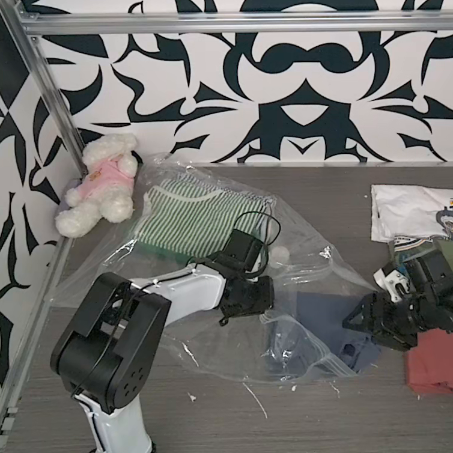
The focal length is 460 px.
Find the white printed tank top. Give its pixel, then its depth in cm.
(397, 211), 111.0 cm
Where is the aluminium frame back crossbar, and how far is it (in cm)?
(309, 21), 97.6 cm
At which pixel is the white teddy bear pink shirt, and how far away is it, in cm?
(106, 190), 104.4 cm
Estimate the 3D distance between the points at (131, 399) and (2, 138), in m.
0.67
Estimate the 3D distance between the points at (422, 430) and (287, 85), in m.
0.78
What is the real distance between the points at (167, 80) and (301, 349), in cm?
68.0
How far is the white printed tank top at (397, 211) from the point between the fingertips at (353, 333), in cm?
38.3
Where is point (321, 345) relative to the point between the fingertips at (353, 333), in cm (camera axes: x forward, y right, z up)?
-2.4, -6.1, -1.4
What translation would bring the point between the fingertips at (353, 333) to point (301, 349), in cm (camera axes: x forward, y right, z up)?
2.0, -9.6, -3.5
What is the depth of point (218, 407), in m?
0.85
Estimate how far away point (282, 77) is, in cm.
106.2
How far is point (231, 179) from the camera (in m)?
1.17
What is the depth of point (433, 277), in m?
0.69
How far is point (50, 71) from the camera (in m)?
1.03
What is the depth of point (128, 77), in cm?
106.0
